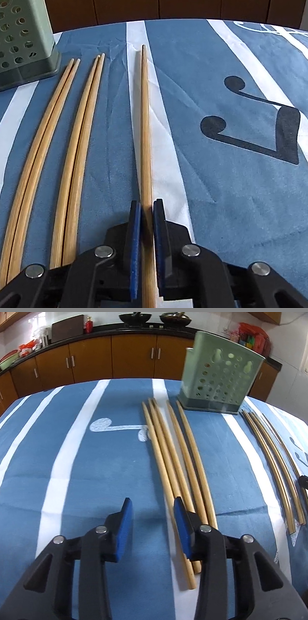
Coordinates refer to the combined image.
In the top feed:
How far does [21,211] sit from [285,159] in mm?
184

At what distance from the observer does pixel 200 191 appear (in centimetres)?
13.4

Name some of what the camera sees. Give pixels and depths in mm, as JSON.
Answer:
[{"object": "single chopstick", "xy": [146, 141], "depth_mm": 155}]

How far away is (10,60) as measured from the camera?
0.188 m

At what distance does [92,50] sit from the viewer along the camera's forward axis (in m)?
0.247

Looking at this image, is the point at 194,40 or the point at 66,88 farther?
the point at 194,40

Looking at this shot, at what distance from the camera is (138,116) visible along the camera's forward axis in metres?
0.174

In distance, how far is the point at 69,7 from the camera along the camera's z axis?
0.997 meters

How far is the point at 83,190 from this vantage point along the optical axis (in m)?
0.136

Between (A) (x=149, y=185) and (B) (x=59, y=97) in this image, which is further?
(B) (x=59, y=97)

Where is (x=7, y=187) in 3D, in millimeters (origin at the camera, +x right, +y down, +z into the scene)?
(-105, 25, 136)

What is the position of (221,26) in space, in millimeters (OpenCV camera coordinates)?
(103, -193, 293)

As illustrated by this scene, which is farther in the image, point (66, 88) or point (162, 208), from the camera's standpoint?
point (66, 88)

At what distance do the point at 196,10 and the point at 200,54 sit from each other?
3.964 ft

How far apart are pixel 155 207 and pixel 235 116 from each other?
4.15 inches

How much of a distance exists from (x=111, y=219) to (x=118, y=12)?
129.8 centimetres

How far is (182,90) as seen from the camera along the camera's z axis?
7.60 inches

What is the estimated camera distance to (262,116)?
172 mm
